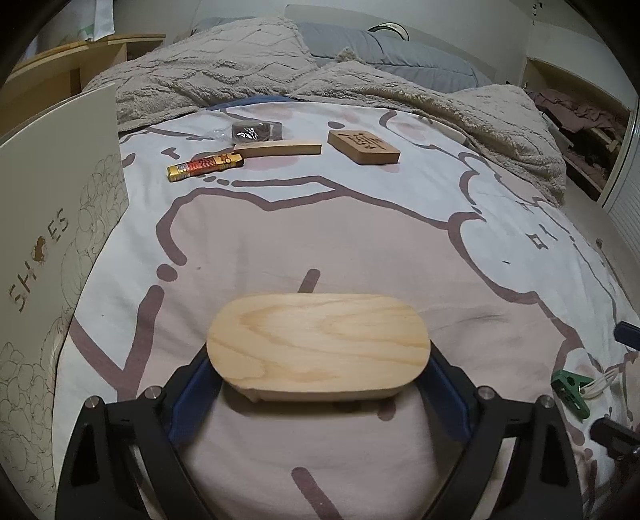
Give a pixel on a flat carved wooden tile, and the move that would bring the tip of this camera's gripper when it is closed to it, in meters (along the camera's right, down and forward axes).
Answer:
(363, 147), offset (0.051, -0.175, 0.111)

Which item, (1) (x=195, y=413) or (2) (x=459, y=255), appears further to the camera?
(2) (x=459, y=255)

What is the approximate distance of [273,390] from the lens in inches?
3.11

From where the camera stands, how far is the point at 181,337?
0.104m

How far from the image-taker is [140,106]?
0.876ft

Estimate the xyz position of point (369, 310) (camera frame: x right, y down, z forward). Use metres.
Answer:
(0.022, 0.015, 0.102)

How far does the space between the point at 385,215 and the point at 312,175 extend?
8.1 centimetres

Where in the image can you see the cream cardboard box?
(55,223)

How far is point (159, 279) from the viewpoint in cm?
12.3

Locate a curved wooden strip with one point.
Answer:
(279, 149)

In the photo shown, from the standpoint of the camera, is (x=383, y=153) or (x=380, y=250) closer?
(x=380, y=250)

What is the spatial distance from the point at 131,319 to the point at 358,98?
49.3cm

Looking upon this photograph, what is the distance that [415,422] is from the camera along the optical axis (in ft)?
0.288

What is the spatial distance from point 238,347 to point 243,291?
1.74 inches

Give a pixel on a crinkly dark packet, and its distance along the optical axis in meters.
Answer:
[256,131], 0.244 meters

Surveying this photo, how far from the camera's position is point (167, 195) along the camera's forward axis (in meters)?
0.179

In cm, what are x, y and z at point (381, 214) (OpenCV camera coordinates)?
(5.0, -4.8, 18.4)

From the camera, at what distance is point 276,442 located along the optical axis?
0.080 metres

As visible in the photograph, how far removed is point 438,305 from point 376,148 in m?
0.200

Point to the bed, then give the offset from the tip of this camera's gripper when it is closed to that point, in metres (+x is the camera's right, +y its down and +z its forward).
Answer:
(360, 223), offset (0.031, -0.072, 0.043)

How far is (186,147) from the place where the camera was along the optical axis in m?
0.242
